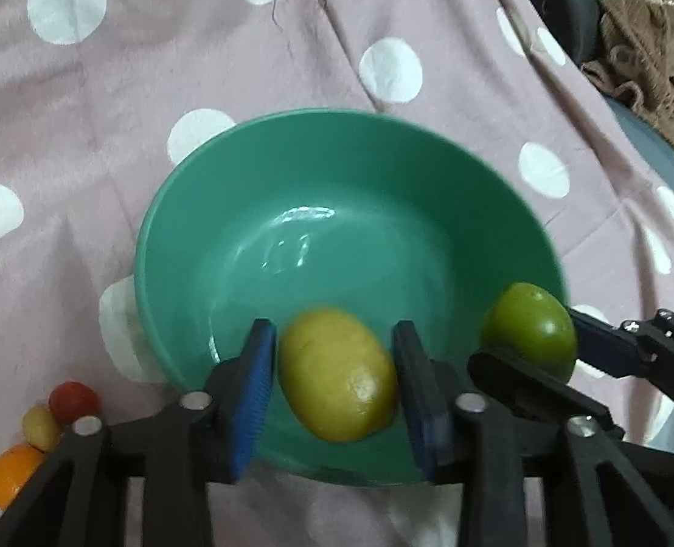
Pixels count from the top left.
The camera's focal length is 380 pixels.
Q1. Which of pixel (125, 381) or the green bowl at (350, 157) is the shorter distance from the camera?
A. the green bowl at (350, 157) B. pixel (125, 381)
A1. B

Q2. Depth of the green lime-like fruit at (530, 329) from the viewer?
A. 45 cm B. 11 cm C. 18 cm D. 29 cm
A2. B

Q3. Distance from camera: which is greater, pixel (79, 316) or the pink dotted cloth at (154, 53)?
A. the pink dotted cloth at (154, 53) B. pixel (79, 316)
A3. A

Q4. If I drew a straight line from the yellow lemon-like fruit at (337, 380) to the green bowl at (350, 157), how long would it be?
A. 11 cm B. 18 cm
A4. B

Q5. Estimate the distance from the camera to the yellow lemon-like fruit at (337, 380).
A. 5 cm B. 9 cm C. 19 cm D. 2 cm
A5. B

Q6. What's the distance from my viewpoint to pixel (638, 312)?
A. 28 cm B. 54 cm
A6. A

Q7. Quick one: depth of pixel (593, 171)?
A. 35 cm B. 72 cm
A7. A

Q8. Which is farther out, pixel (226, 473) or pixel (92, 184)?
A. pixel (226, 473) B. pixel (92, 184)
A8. B

